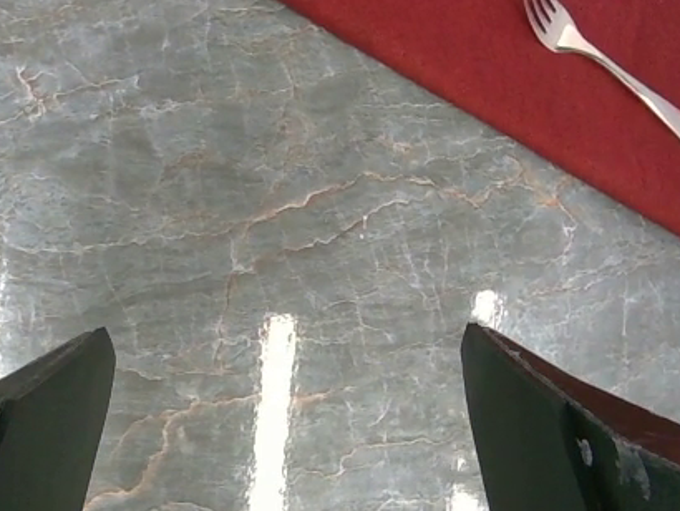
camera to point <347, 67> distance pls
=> about 32.7 centimetres
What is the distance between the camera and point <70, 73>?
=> about 27.6 centimetres
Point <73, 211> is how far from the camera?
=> about 27.7 centimetres
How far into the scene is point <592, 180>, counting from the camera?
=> about 38.1 centimetres
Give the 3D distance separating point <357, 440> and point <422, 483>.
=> about 4.6 centimetres
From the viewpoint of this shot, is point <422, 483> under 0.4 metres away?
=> yes
